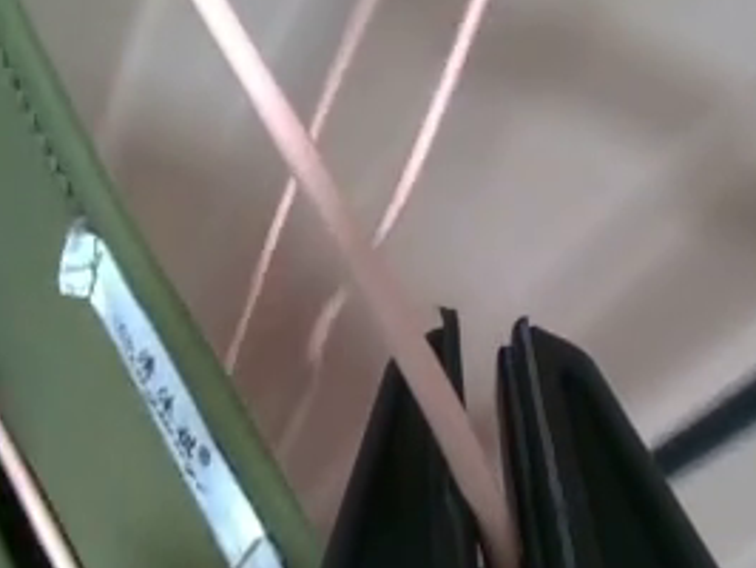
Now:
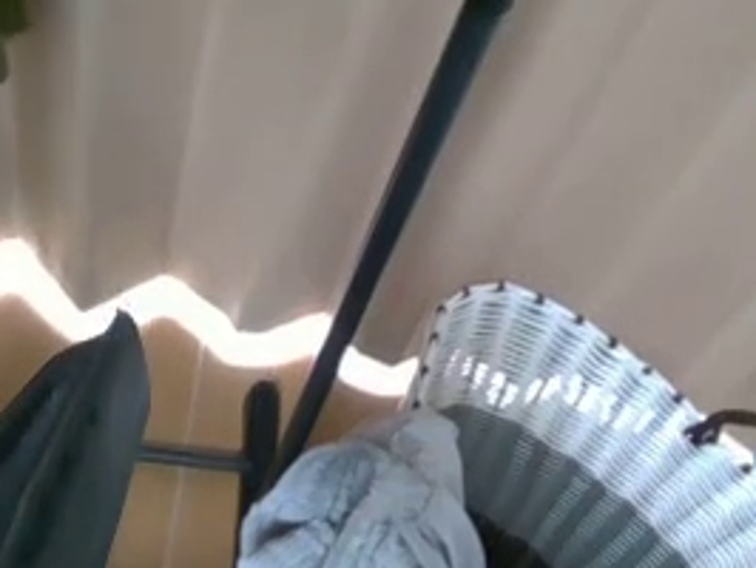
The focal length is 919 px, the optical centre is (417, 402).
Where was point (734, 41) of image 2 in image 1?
[731, 506]
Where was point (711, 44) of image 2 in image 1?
[710, 503]
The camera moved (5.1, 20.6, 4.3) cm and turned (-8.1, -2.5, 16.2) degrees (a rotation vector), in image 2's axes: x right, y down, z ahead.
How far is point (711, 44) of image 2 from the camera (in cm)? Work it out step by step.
Match in image 1: (710, 503)
Lens distortion: small
Corrected for the turn = (710, 503) rotated by (8.1, 2.5, -16.2) degrees = (753, 282)
Disparity in y = 282 - 44 = 238 px
Pixels from centre = 282 - 402 = -120 px
Depth = (focal length * move down - pixels from centre * move ahead) / disparity = (919 * 20.6 - (-120) * 4.3) / 238 = (18931.4 - (-516)) / 238 = 19447.4 / 238 = 81.7 cm
